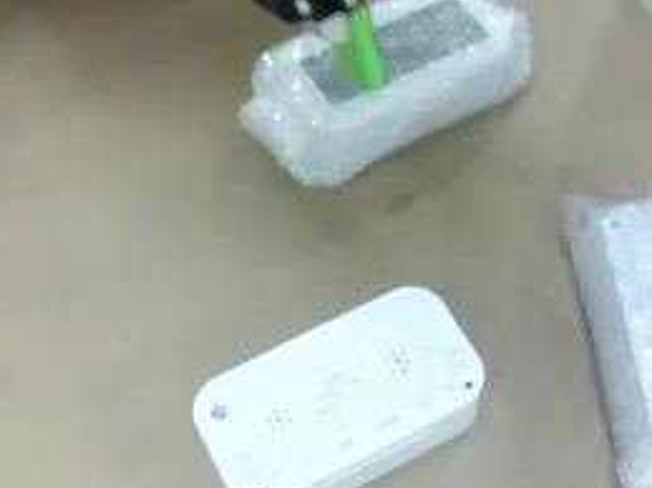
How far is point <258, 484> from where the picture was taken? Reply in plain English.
Point <258, 484> sits about 40.4 cm away.
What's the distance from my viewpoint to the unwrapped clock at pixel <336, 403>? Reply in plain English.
Its depth is about 42.3 cm.
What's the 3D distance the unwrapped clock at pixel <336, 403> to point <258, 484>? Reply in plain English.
About 5.3 cm.
